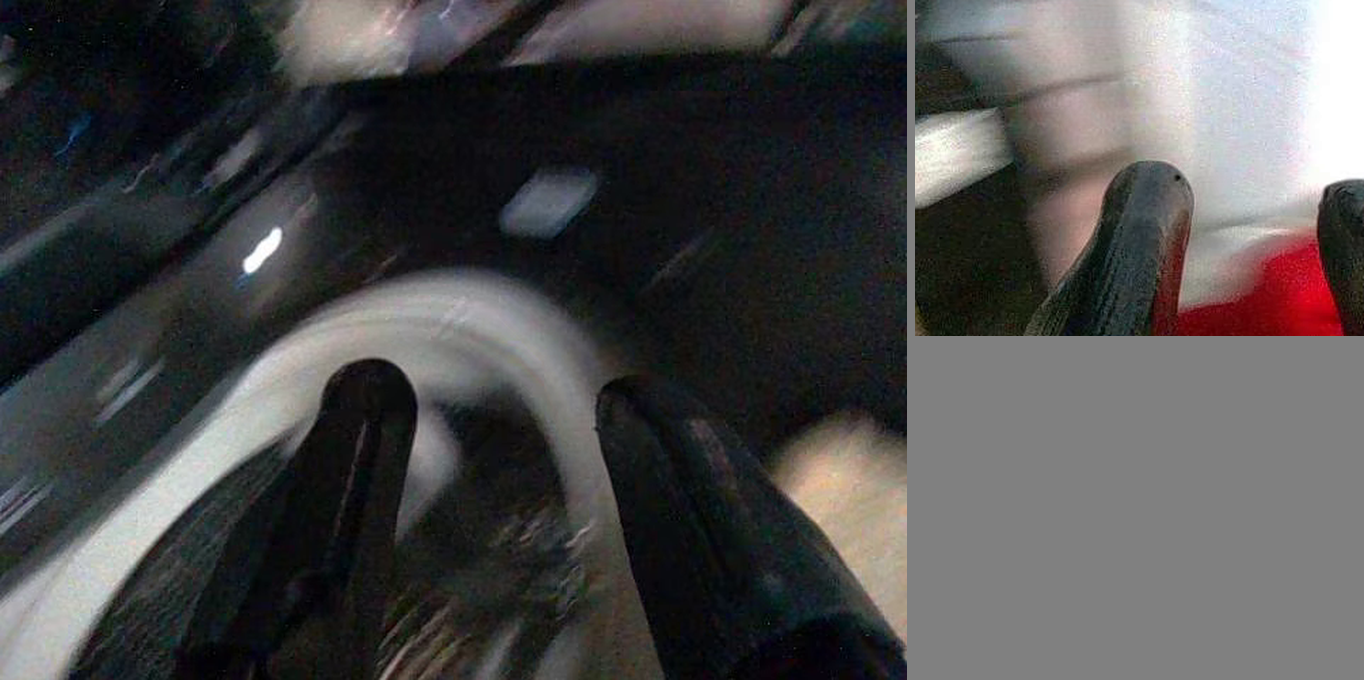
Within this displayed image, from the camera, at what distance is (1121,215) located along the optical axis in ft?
0.25

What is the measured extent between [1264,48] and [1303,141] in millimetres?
47

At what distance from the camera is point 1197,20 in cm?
27.2

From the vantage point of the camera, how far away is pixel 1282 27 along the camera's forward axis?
225mm

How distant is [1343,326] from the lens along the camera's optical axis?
88mm

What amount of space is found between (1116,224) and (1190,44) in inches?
8.89

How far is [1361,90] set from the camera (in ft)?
0.76

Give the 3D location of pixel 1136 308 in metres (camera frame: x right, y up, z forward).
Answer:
(0.000, -0.016, 0.063)

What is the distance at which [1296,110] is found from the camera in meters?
0.24

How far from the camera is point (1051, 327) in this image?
62mm

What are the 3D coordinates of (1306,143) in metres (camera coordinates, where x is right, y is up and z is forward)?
(0.076, 0.012, 0.246)

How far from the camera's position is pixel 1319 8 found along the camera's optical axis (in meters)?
0.20

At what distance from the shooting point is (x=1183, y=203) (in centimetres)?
8.9

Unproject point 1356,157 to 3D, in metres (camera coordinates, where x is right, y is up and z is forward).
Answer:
(0.104, 0.005, 0.255)
